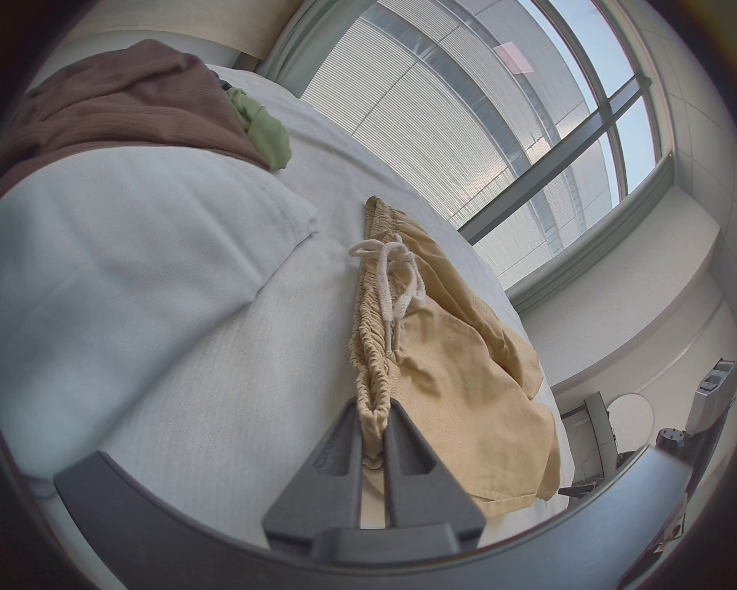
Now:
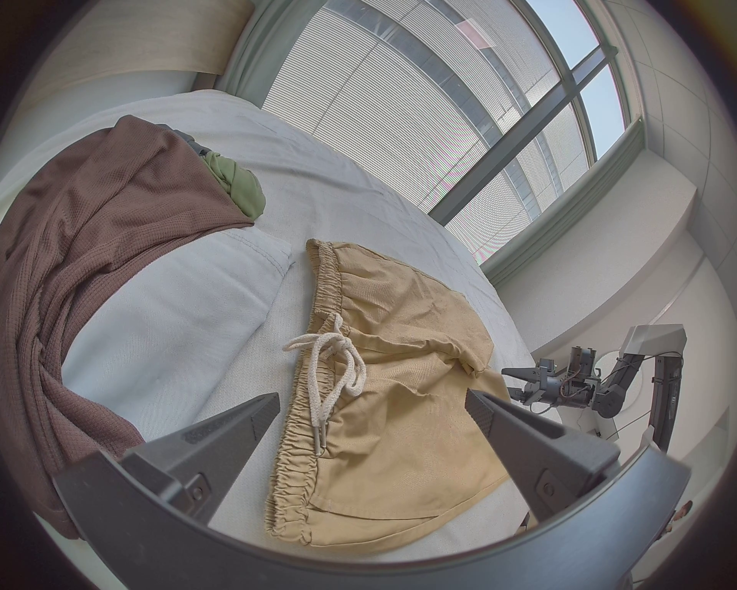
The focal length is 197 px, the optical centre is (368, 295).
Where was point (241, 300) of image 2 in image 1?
[213, 251]
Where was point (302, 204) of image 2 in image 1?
[335, 179]
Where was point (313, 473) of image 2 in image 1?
moved
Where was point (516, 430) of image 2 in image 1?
on the gripper
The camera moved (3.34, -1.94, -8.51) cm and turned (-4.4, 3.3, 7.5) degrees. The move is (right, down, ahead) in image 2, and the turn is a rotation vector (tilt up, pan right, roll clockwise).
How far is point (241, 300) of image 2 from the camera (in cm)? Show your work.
Match in image 1: (213, 251)
Lens distortion: too large to triangulate
Estimated depth ≈ 15.3 cm
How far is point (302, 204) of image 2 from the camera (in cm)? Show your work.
Match in image 1: (335, 179)
Lens distortion: too large to triangulate
Estimated depth ≈ 34.0 cm
